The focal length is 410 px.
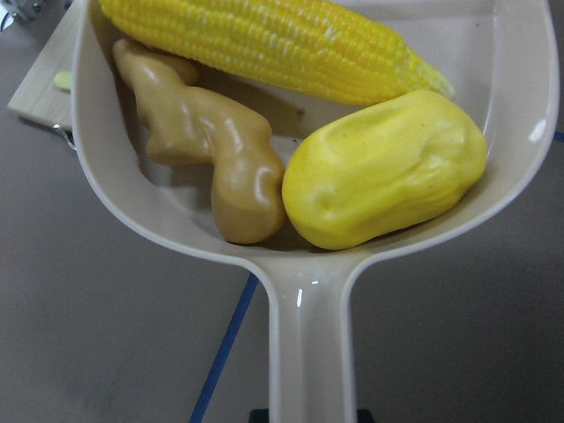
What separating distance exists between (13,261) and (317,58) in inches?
14.36

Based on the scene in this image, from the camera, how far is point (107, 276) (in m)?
0.38

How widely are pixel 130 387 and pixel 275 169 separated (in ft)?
0.86

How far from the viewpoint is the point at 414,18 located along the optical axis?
22.6 cm

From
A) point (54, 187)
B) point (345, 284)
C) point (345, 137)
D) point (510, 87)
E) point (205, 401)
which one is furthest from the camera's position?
point (54, 187)

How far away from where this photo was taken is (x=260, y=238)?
19.2 cm

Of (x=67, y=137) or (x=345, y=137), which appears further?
(x=67, y=137)

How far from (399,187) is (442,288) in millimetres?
215

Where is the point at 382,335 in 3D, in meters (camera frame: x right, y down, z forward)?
(0.083, 0.101, 0.341)

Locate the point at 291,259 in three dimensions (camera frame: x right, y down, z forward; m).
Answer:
(0.004, 0.019, 0.169)

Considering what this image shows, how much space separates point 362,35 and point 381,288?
0.23 m

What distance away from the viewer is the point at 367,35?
18.6 centimetres

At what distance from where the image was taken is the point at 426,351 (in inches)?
13.16

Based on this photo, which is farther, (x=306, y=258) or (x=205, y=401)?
(x=205, y=401)

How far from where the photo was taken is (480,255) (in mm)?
354

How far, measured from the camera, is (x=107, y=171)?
7.44 inches

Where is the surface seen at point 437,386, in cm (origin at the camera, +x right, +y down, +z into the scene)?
(12.3, 13.7, 32.6)

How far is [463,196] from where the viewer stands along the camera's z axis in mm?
184

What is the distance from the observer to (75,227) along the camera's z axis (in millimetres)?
401

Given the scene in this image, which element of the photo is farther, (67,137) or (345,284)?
(67,137)

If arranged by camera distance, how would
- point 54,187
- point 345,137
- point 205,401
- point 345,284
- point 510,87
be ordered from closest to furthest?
point 345,284 < point 345,137 < point 510,87 < point 205,401 < point 54,187

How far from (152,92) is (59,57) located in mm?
346

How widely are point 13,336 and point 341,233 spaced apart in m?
0.35
